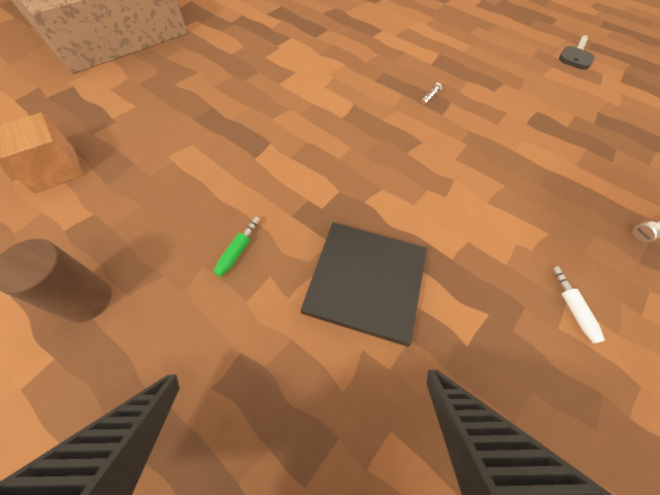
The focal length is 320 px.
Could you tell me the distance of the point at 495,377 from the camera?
0.14 meters

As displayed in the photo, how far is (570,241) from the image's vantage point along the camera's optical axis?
0.594 ft

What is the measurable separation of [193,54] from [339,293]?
237 mm

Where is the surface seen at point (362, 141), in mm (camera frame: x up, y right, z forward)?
(72, 22, 215)

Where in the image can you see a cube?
(37, 153)

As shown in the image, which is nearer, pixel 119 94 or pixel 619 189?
pixel 619 189

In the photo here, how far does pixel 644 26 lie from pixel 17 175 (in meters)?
0.53

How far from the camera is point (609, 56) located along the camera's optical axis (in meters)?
0.28

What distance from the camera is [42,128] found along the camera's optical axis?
0.558 ft

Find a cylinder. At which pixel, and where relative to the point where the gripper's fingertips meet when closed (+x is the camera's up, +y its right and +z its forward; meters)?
[53,281], offset (0.037, -0.095, 0.002)

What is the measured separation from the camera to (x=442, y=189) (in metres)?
0.20

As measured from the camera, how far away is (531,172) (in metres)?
0.21

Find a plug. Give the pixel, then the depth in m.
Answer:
(234, 250), 0.161 m

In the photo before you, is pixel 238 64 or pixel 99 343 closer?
pixel 99 343

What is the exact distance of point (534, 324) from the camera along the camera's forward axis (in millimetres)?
156

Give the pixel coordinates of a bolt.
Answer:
[431, 93]

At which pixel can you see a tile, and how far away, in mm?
(367,284), 157 mm

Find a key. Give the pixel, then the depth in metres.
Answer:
(578, 56), 0.274 metres

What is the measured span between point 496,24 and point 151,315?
38.0 cm

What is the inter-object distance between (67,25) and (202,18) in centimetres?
10.9

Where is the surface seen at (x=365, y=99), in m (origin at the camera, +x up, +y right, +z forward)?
(0.111, 0.027, 0.238)

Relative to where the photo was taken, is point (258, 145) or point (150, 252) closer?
point (150, 252)

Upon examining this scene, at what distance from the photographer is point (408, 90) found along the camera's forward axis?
9.67 inches
